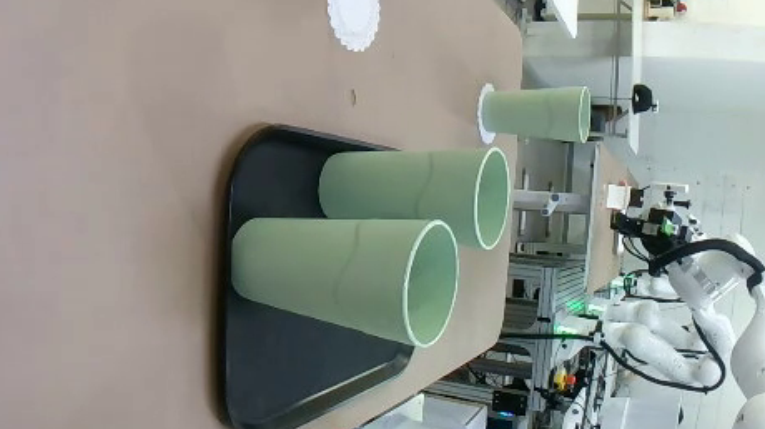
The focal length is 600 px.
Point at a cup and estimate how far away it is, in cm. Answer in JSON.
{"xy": [378, 278], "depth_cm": 37.3}
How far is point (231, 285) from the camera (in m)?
0.442
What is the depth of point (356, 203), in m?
0.517
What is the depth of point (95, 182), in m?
0.319
